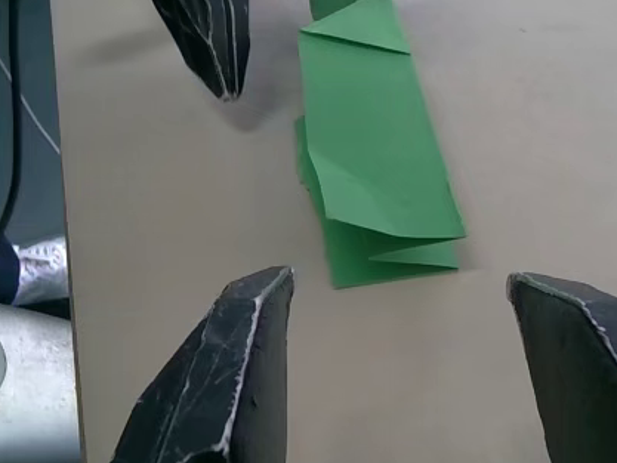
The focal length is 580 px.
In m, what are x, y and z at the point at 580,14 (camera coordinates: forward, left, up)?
(0.254, -0.126, 0.101)

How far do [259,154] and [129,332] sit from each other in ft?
0.243

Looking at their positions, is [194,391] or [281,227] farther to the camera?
[281,227]

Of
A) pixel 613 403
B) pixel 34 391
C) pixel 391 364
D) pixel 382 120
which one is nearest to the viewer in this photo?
pixel 613 403

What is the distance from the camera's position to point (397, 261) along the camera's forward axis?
174 mm

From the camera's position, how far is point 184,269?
0.174m

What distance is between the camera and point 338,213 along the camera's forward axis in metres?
0.162

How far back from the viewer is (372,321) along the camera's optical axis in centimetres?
16.1

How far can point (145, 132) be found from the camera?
0.208m

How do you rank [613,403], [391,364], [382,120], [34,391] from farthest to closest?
[34,391], [382,120], [391,364], [613,403]

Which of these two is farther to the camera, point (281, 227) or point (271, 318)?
point (281, 227)

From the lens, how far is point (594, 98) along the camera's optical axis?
0.218 m

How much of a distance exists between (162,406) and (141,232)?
0.123 m

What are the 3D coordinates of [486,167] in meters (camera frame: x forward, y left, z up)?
(0.197, -0.062, 0.022)

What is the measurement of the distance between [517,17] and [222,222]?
0.167 metres

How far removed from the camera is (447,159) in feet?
0.656

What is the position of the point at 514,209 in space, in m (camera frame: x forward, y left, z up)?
(0.185, -0.068, 0.007)

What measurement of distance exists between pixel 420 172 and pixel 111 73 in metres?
0.126

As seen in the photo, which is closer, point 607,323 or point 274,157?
point 607,323

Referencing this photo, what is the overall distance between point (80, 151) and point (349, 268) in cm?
10.2

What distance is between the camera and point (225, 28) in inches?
7.57

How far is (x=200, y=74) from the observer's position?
19.6 centimetres
